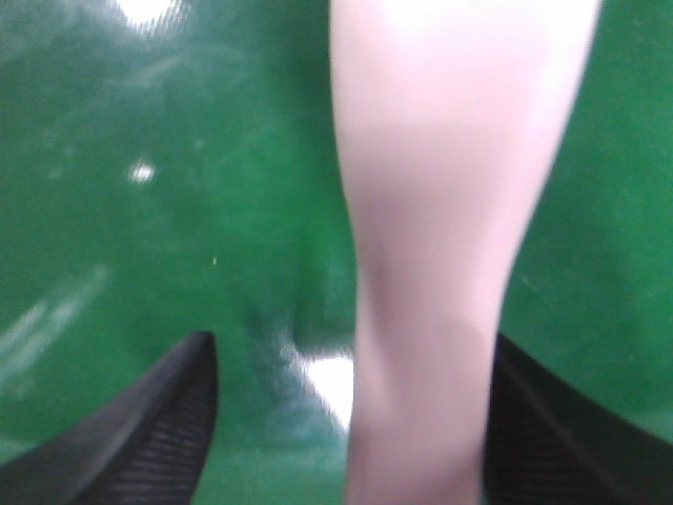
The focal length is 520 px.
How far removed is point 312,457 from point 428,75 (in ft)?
0.49

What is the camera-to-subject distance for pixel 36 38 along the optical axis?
12.6cm

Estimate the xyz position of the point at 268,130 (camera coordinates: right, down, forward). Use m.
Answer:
(-0.018, -0.028, 0.138)

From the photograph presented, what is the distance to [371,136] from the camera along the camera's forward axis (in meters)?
0.09

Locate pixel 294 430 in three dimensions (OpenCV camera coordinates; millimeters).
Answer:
(-14, 67, 179)

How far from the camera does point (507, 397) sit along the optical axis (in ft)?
0.31

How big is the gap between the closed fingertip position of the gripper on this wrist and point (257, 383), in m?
0.06

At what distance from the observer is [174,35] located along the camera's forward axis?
0.419ft

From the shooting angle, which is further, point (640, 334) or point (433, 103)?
point (640, 334)

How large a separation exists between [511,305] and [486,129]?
0.320 ft

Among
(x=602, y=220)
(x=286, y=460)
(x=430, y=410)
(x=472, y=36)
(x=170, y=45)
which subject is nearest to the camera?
(x=472, y=36)

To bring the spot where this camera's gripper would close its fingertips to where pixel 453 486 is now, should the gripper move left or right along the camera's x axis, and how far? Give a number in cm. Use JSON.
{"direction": "right", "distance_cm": 2.2}

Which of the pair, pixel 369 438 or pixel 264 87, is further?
pixel 264 87

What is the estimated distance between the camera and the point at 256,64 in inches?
5.19

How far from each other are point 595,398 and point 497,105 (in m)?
0.14

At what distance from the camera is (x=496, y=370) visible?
99 mm

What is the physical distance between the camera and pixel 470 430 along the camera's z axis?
99 mm

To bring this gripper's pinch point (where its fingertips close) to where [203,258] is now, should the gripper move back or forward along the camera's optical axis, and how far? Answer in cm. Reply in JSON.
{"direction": "forward", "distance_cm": 3.1}

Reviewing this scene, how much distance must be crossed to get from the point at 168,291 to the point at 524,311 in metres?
0.11

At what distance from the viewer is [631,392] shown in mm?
182

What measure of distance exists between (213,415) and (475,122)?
0.08 metres

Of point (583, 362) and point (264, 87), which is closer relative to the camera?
point (264, 87)

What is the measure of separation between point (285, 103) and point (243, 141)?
15mm

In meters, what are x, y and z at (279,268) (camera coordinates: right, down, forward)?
(-0.017, 0.010, 0.154)

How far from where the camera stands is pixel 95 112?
0.13m

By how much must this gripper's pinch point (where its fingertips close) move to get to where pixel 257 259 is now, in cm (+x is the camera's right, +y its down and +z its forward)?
(-2.3, -2.3, 3.2)

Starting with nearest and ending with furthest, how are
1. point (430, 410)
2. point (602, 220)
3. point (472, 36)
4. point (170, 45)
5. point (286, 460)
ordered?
point (472, 36)
point (430, 410)
point (170, 45)
point (602, 220)
point (286, 460)
